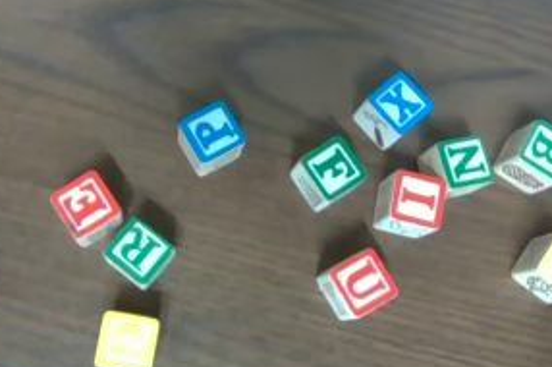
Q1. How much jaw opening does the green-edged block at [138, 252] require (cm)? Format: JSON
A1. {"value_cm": 3.2}

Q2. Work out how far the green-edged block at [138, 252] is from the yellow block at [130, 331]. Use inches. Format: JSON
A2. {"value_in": 1.7}

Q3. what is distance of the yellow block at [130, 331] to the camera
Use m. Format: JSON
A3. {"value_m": 0.335}

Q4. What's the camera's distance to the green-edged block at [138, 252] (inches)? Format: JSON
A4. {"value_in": 13.6}

